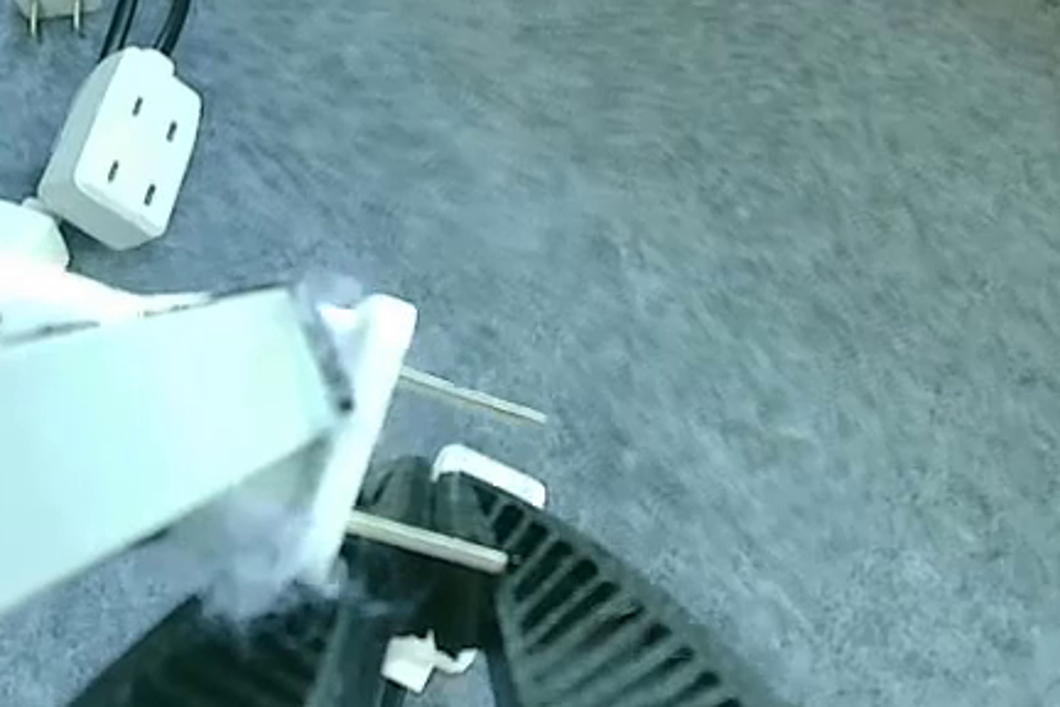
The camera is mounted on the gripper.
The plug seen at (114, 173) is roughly 1.4 in across.
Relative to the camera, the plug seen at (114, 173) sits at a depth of 11.7 in.
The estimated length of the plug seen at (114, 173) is 2.1 in.
